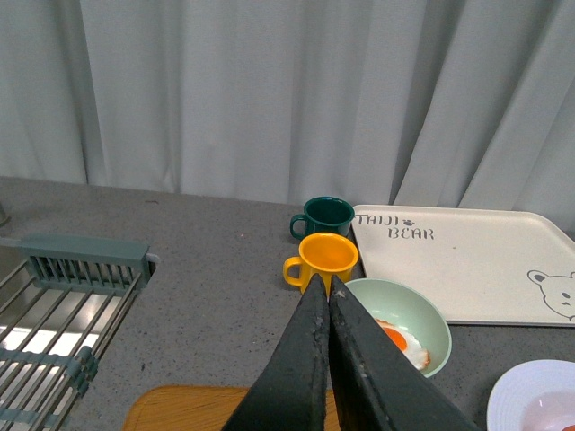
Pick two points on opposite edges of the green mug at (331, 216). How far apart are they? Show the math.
Physical size ≈ 9.5 cm
Edge pixels: (291, 219), (354, 215)
Apparent size = √((354 - 291)² + (219 - 215)²) = 63 px
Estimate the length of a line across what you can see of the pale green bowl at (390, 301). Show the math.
Physical size ≈ 11.8 cm
Edge pixels: (375, 279), (447, 360)
Apparent size = √((447 - 375)² + (360 - 279)²) = 108 px
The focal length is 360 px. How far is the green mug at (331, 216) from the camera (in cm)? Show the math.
Distance = focal length · physical size / apparent size = 360 · 9.5 / 63 = 54.3 cm
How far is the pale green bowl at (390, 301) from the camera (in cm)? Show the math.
Distance = focal length · physical size / apparent size = 360 · 11.8 / 108 = 39.3 cm
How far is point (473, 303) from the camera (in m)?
0.49
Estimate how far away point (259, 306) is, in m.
0.47
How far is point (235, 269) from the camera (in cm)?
52.4
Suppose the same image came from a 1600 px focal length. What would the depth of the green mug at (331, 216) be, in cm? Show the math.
Distance = focal length · physical size / apparent size = 1600 · 9.5 / 63 = 241.3 cm
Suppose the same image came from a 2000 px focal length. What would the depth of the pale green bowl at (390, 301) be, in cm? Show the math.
Distance = focal length · physical size / apparent size = 2000 · 11.8 / 108 = 218.5 cm
